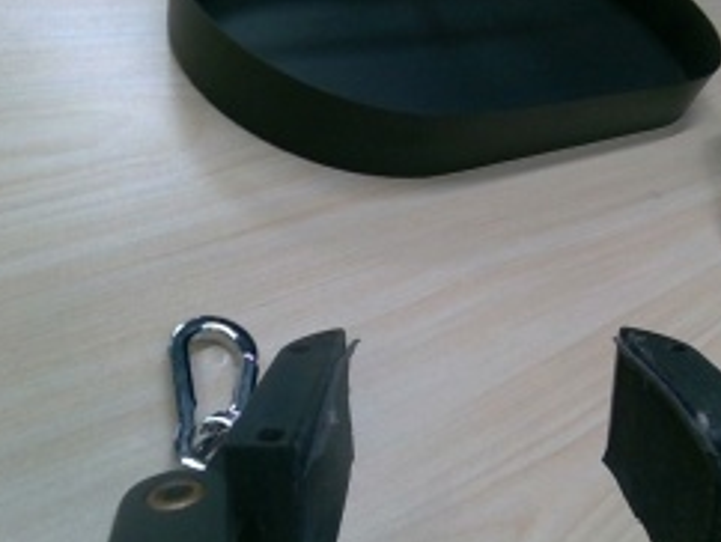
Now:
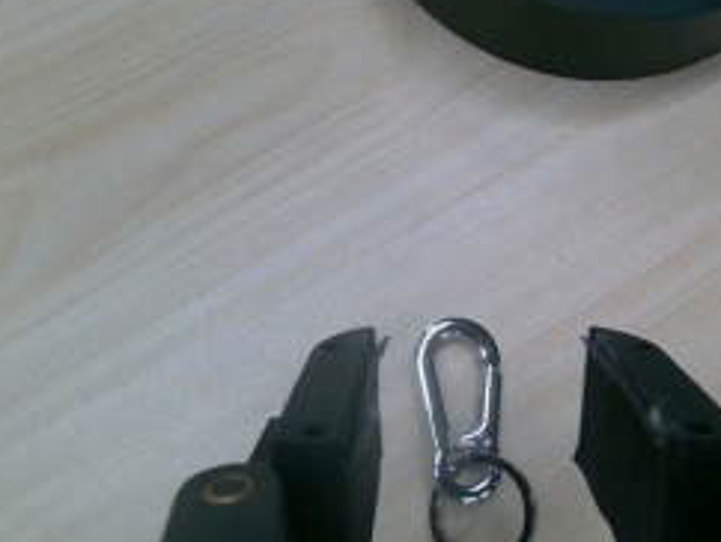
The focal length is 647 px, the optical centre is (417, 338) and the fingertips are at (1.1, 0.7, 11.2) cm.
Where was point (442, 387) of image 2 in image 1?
[196, 377]
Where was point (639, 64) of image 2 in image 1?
[396, 163]
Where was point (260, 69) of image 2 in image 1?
[51, 121]
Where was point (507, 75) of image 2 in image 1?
[283, 160]
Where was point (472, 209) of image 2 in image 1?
[242, 245]
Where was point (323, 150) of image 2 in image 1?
[103, 184]
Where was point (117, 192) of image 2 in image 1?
out of view
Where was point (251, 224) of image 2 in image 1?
[14, 228]
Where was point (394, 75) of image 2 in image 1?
[180, 144]
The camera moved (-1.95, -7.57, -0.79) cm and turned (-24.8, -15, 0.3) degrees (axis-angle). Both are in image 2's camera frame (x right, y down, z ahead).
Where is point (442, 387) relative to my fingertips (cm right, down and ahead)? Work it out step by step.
In image 1: (196, 377)
Lens distortion: small
Corrected for the turn = (196, 377) rotated by (24.8, 15, -0.3) degrees = (367, 90)
Parallax in y = 90 − 387 = -297 px
Pixels from centre = 90 − 338 = -248 px
Depth = (focal length × move down − pixels from centre × move ahead) / parallax = (647 × (-7.57) − (-248) × (-0.79)) / (-297) = (-4897.79 − 195.92) / (-297) = -5093.71 / (-297) = 17.2 cm
Right of the camera = (x − centre x) × depth / focal length = (442 − 417) × 17.2 / 647 = 0.7 cm
Down from the camera = (y − centre y) × depth / focal length = (387 − 338) × 17.2 / 647 = 1.3 cm
From the fingertips = (right, down, depth) − fingertips = (0.7, 1.3, 17.2) − (1.1, 0.7, 11.2) = (-0.4, 0.6, 6.0) cm
Between the fingers? no
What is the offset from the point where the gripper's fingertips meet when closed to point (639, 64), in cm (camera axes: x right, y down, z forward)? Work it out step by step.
In image 1: (396, 163)
Lens distortion: small
Corrected for the turn = (396, 163) rotated by (24.8, 15, -0.3) degrees = (586, -218)
Parallax in y = -218 − 64 = -282 px
Pixels from centre = -218 − 338 = -556 px
Depth = (focal length × move down − pixels from centre × move ahead) / parallax = (647 × (-7.57) − (-556) × (-0.79)) / (-282) = (-4897.79 − 439.24) / (-282) = -5337.03 / (-282) = 18.9 cm
Right of the camera = (x − centre x) × depth / focal length = (639 − 417) × 18.9 / 647 = 6.5 cm
Down from the camera = (y − centre y) × depth / focal length = (64 − 338) × 18.9 / 647 = -8.0 cm
From the fingertips = (right, down, depth) − fingertips = (6.5, -8.0, 18.9) − (1.1, 0.7, 11.2) = (5.4, -8.7, 7.7) cm
Between the fingers? no
